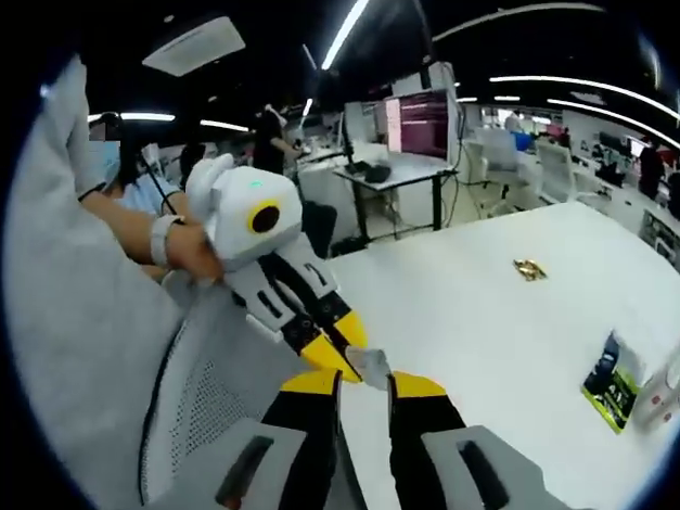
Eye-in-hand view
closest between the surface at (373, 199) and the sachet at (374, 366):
The sachet at (374, 366)
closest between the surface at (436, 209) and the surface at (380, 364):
The surface at (380, 364)
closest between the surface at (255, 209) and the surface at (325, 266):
The surface at (255, 209)
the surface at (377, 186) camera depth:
21 in
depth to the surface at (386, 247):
20 in
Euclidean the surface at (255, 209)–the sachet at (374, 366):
5 in
